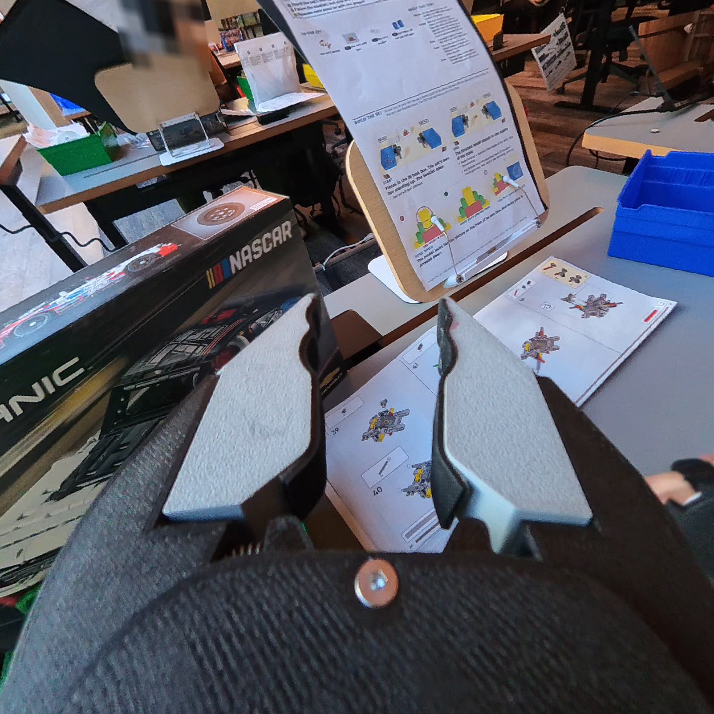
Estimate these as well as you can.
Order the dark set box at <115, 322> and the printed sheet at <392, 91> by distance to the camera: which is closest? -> The dark set box.
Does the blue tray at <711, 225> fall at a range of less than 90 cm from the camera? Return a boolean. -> True
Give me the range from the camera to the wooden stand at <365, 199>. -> 43.8 cm.
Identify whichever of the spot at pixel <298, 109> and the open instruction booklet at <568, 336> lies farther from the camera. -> The spot at pixel <298, 109>.
